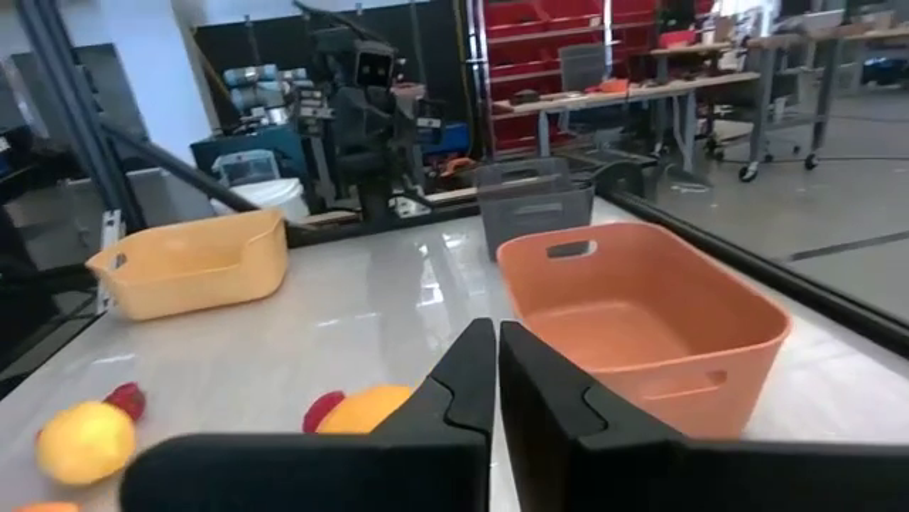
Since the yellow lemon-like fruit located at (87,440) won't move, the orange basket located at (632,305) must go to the left in the image to meet it.
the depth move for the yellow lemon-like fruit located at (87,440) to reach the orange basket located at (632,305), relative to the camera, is farther
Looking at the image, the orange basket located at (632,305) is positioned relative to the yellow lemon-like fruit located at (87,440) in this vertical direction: up.
